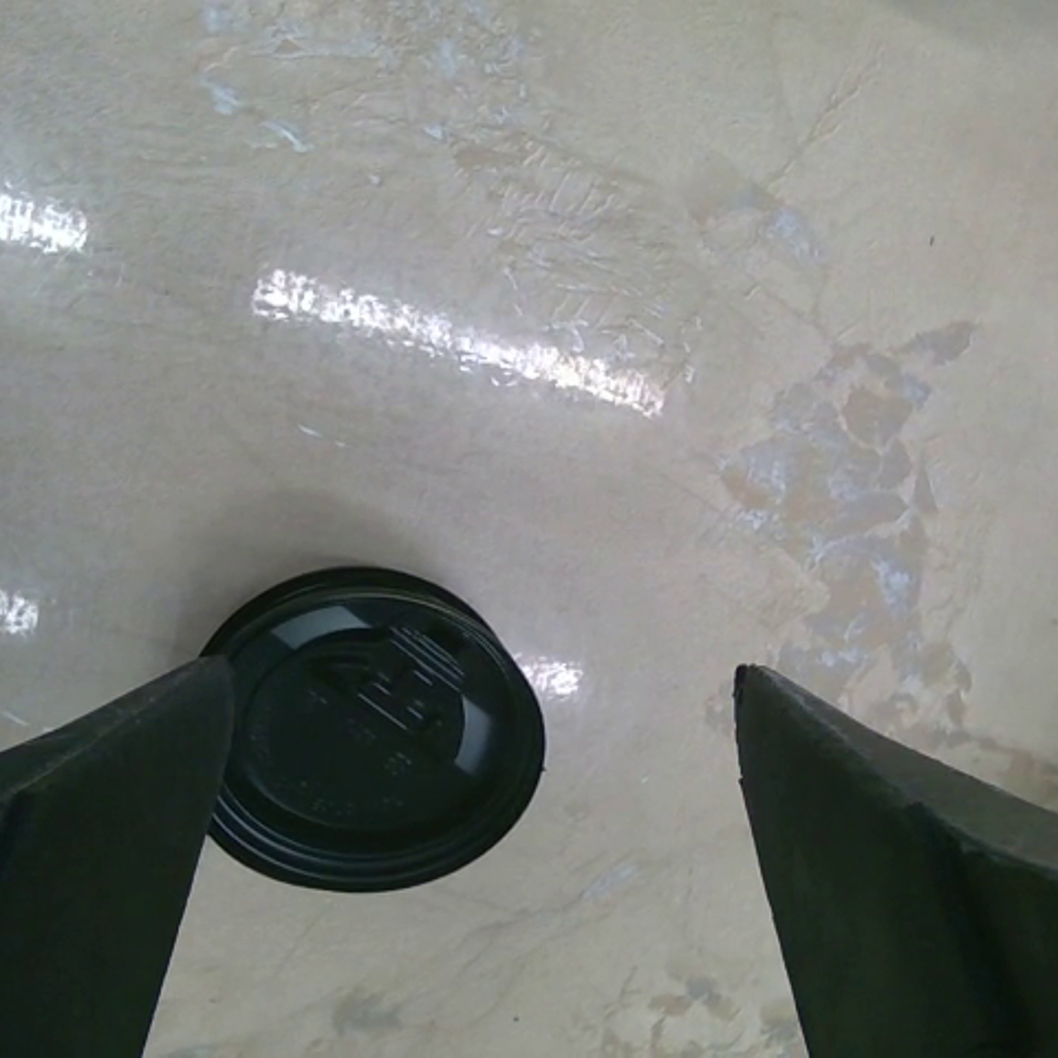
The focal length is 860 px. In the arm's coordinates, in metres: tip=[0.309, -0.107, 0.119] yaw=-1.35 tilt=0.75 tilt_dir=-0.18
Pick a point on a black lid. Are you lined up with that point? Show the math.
Black lid: at (389, 728)
Going straight down, the gripper lands at: (379, 577)
Gap right in the image ≈ 0.002 m
Gap up in the image ≈ -0.042 m
Image right, in the arm's axes = (cos(yaw), sin(yaw)) = (cos(-1.35), sin(-1.35)) = (0.219, -0.976)
Image up, in the arm's axes = (-sin(yaw), cos(yaw)) = (0.976, 0.219)
Move = gap right × image right + gap up × image up = 0.002 × (0.219, -0.976) + (-0.042) × (0.976, 0.219) = (-0.041, -0.011) m
New position = tip + move = (0.309, -0.107) + (-0.041, -0.011) = (0.268, -0.118) m
Length of the move = √((-0.041)² + (-0.011)²) = 0.042 m
Lined up (within 0.02 m)? 0.042 ≥ 0.02, so no
